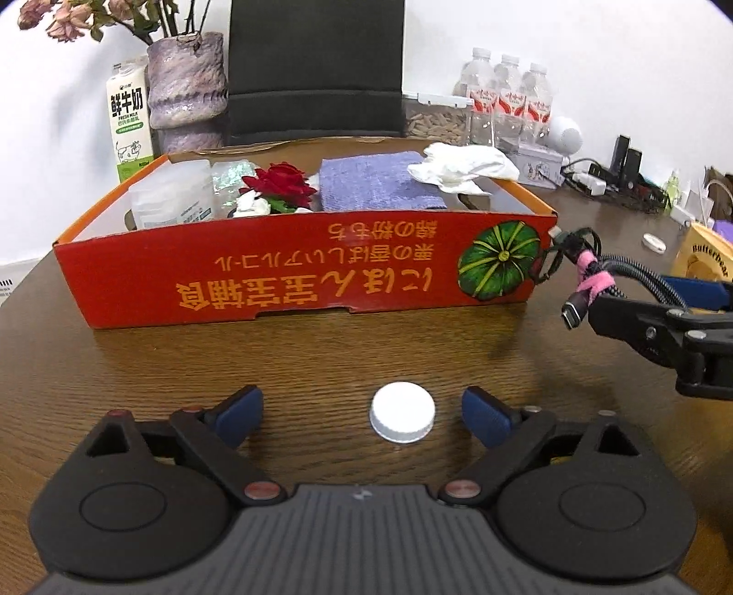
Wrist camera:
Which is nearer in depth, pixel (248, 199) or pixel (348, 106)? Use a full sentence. Comparing pixel (248, 199) with pixel (348, 106), the nearer to the camera is pixel (248, 199).
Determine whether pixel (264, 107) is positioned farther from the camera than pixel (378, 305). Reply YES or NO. YES.
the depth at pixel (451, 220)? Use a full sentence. The distance from the camera to pixel (451, 220) comes out to 17.9 cm.
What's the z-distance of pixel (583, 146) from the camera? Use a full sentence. From the lens, pixel (583, 146) is about 58.9 cm away.
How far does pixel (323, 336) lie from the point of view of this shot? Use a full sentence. The depth of pixel (323, 336) is 19.9 cm.
